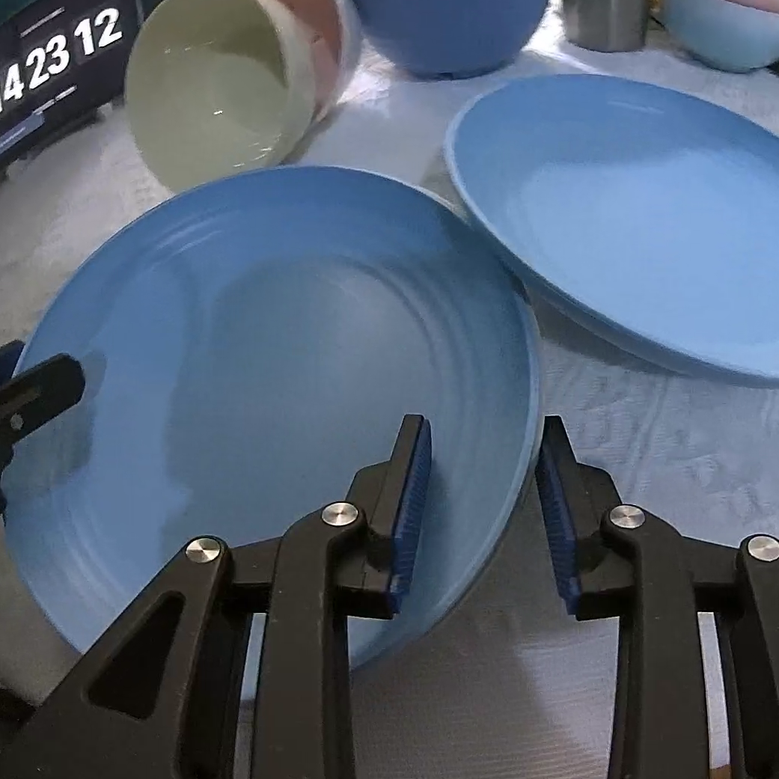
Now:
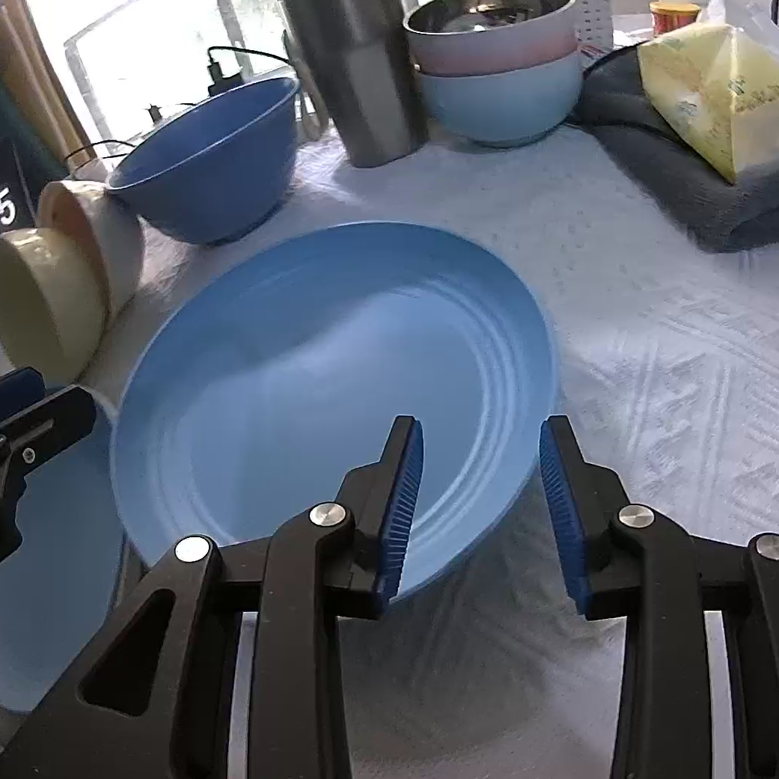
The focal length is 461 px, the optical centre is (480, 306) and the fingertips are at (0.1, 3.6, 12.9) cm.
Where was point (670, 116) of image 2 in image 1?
out of view
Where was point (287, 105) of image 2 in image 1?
out of view
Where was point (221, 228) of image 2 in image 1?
[454, 61]
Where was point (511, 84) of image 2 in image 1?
[749, 19]
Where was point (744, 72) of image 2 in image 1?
out of view
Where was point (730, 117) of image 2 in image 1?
out of view
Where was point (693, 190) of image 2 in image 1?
out of view
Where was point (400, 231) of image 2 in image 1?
[693, 102]
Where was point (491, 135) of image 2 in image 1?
[719, 55]
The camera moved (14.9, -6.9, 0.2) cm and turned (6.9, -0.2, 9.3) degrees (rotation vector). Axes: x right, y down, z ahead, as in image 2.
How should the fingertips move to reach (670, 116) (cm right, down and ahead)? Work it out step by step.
In image 1: out of view, so can't triangulate
Depth by eye ≈ 25.3 cm
Right of the camera ≈ 11.9 cm
Down from the camera ≈ -11.9 cm
Offset = (right, down, depth) - fingertips = (11.9, -11.9, 25.3) - (0.1, 3.6, 12.9) = (11.8, -15.5, 12.4) cm
Would the fingertips close on that exact spot? no
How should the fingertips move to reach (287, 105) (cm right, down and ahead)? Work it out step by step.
In image 1: out of view, so can't triangulate
Depth by eye ≈ 26.4 cm
Right of the camera ≈ -12.7 cm
Down from the camera ≈ -13.2 cm
Offset = (right, down, depth) - fingertips = (-12.7, -13.2, 26.4) - (0.1, 3.6, 12.9) = (-12.8, -16.8, 13.5) cm
Would the fingertips close on that exact spot? no
